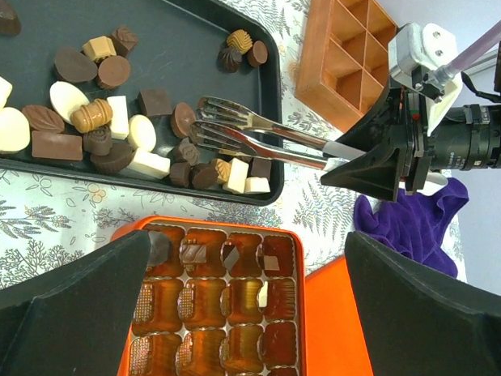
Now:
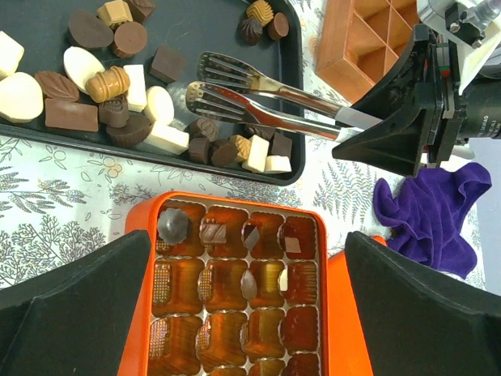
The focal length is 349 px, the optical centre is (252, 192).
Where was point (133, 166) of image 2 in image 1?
[116, 191]
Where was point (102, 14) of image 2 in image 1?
[87, 50]
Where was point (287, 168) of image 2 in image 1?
[266, 189]
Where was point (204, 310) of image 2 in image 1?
[183, 328]
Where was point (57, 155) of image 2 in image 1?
[43, 183]
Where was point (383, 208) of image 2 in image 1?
[363, 224]
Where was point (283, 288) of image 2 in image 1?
[262, 304]
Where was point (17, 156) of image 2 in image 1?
[5, 185]
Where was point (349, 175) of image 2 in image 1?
[329, 193]
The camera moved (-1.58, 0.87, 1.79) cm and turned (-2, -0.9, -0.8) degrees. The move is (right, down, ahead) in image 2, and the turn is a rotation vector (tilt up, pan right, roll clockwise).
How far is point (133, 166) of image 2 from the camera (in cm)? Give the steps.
Match in image 1: (116, 191)
Lens distortion: small
With the camera's turn undone = (116, 191) rotated by (2, 0.9, 0.8) degrees = (122, 177)
Disparity in x = 122 - 133 = -11 px
Pixels from centre = 122 - 252 = -130 px
Depth = (focal length × move right - pixels from centre × move ahead) / disparity = (349 × (-1.58) - (-130) × 1.79) / (-11) = (-551.42 - (-232.7)) / (-11) = -318.72 / (-11) = 29.0 cm
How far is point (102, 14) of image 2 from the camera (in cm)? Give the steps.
Match in image 1: (87, 50)
Lens distortion: small
With the camera's turn undone = (87, 50) rotated by (2, 0.9, 0.8) degrees = (93, 34)
Disparity in y = 34 - 14 = 20 px
Pixels from centre = 34 - 192 = -158 px
Depth = (focal length × move down - pixels from centre × move ahead) / disparity = (349 × 0.87 - (-158) × 1.79) / 20 = (303.63 - (-282.82)) / 20 = 586.45 / 20 = 29.3 cm
